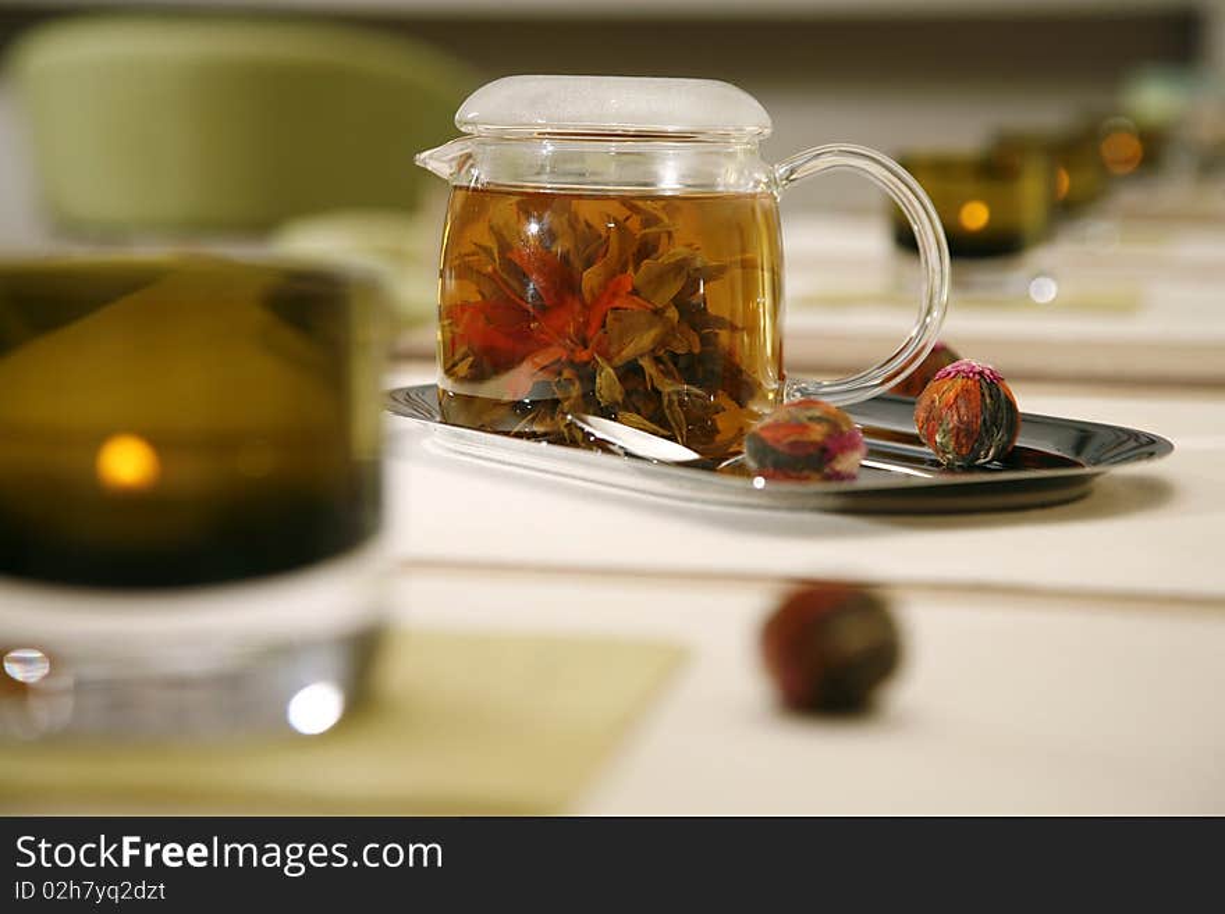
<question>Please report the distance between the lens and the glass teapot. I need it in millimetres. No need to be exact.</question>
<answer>702</answer>
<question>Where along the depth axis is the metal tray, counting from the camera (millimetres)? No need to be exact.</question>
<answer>653</answer>
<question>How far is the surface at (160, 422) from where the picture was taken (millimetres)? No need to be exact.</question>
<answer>512</answer>
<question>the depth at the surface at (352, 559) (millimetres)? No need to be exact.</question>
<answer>523</answer>
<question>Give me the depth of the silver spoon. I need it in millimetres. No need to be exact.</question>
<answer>693</answer>
